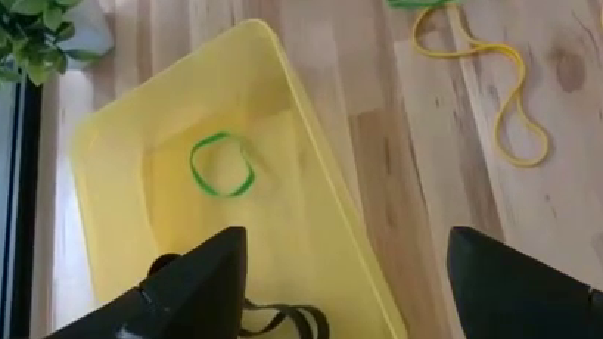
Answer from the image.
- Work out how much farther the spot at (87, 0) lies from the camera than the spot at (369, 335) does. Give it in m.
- 0.127 m
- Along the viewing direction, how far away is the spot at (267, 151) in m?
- 0.383 m
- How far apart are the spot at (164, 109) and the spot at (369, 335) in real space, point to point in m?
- 0.240 m
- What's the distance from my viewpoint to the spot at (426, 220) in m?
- 0.322 m
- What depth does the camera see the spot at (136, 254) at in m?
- 0.388 m
